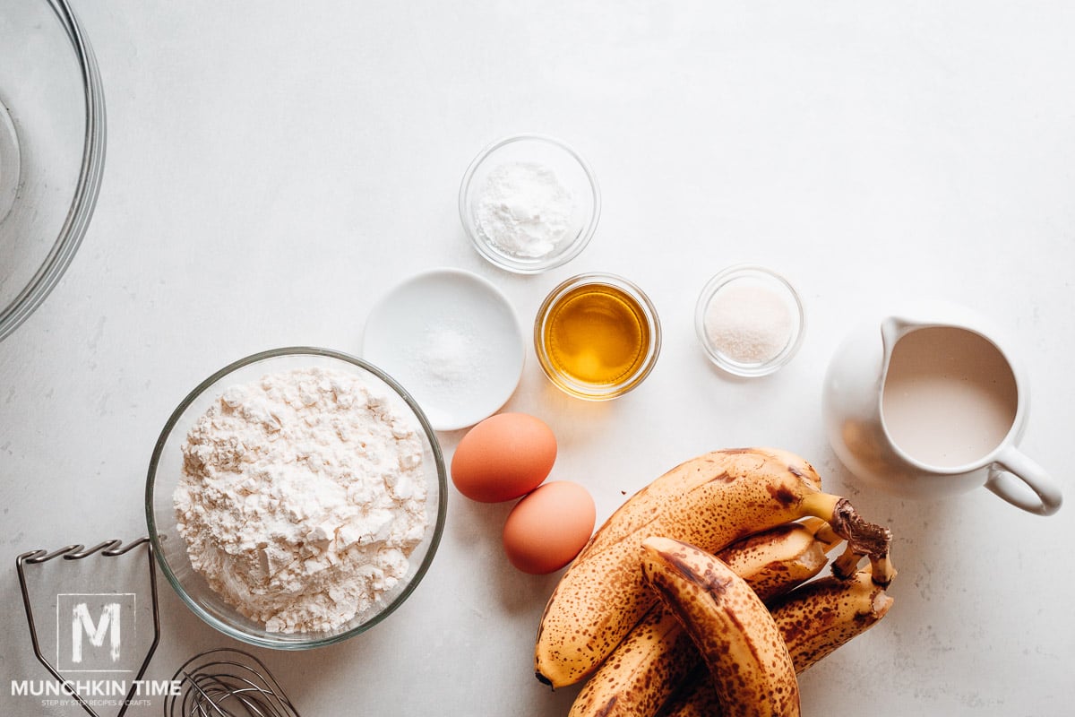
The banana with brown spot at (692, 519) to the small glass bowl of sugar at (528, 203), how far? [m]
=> 0.190
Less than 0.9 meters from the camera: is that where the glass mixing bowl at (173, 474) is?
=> yep
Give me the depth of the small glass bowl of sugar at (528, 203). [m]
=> 0.516
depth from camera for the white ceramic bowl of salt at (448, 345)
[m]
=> 0.525
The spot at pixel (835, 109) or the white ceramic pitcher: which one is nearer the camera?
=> white ceramic pitcher
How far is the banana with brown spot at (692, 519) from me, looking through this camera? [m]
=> 0.467
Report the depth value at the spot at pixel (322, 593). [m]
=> 0.477
